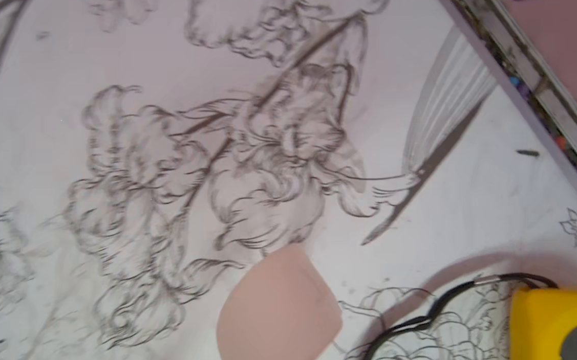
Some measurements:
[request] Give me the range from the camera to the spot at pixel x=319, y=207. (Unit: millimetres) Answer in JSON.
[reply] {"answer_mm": 198}
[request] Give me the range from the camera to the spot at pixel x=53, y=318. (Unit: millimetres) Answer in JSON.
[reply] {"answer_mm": 181}
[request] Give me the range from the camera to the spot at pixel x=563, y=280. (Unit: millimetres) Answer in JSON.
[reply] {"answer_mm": 199}
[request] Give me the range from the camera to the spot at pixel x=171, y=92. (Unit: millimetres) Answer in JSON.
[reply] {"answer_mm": 202}
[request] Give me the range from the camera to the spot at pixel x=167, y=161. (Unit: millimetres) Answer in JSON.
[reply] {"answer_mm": 196}
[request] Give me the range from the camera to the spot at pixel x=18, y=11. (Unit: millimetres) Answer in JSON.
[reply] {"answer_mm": 203}
